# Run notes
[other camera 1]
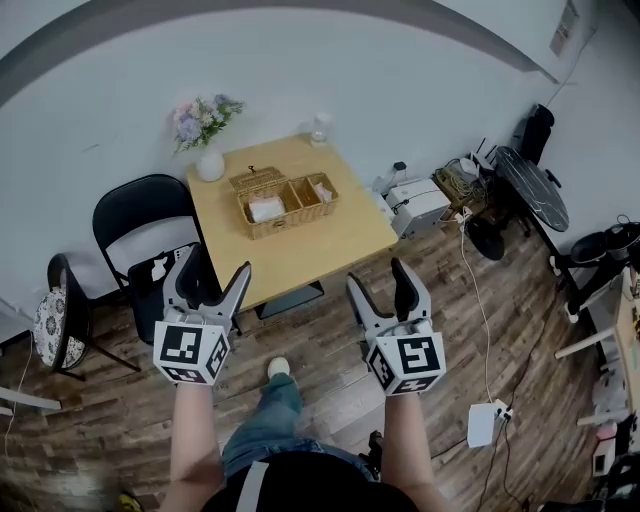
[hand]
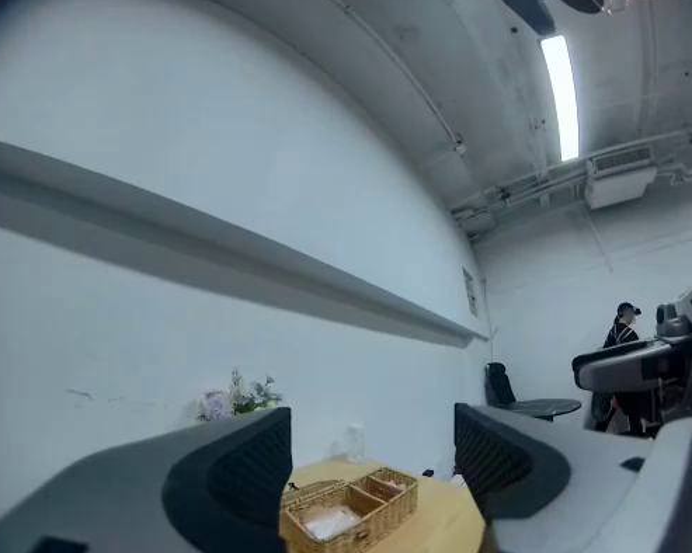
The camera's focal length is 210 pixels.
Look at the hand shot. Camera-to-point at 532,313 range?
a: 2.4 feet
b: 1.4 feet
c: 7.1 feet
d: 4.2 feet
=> c
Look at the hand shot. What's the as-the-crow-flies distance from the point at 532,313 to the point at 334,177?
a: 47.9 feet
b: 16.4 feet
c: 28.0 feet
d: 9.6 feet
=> d
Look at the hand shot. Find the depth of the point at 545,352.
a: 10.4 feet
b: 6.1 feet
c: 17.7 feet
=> b
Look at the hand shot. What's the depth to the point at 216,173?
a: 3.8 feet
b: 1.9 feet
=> b
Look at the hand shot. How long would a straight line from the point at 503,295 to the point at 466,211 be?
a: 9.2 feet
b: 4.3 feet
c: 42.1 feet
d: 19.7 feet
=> b
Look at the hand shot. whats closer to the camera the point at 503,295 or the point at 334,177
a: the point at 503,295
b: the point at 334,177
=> b
